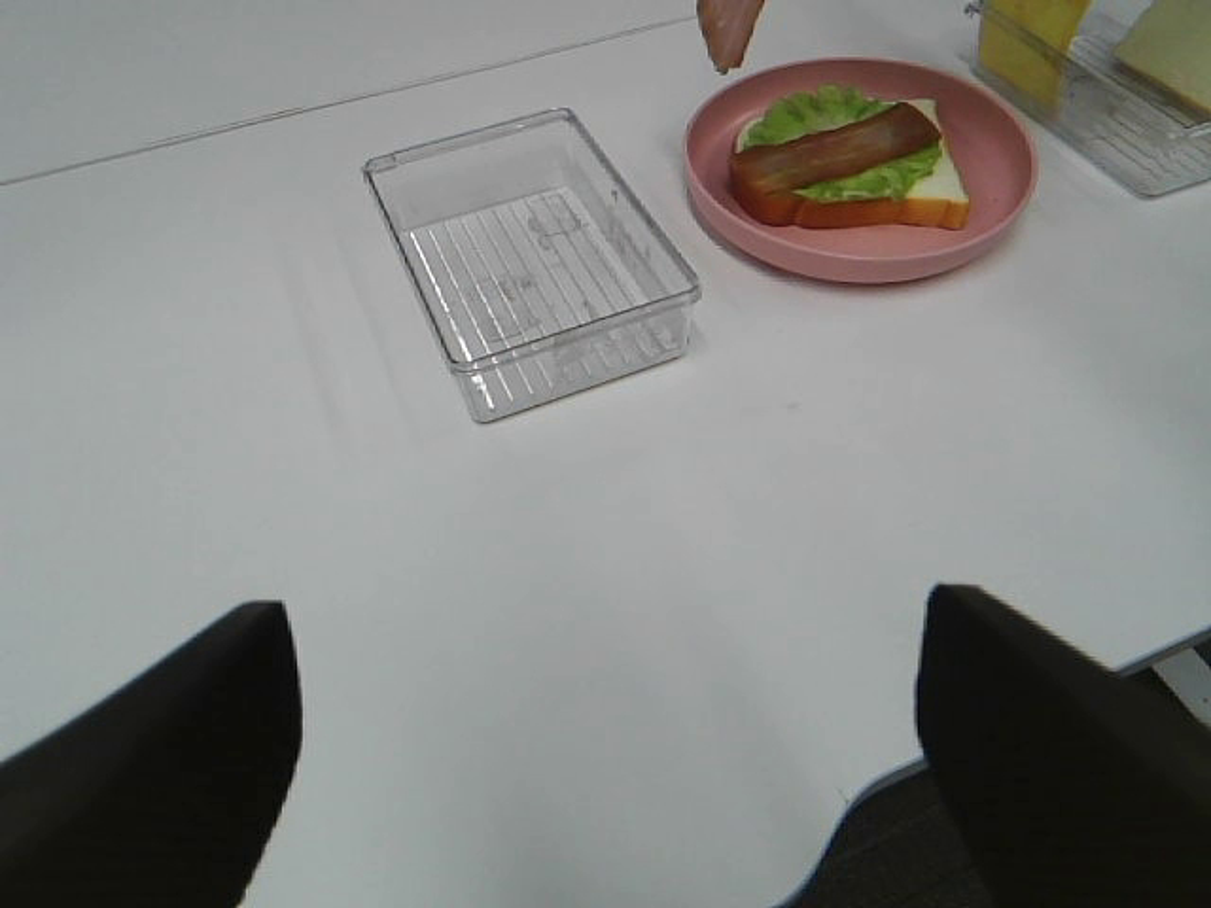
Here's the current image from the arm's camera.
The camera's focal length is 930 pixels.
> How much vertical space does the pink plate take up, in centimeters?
3.1 cm
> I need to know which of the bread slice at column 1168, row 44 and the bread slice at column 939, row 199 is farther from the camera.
The bread slice at column 1168, row 44
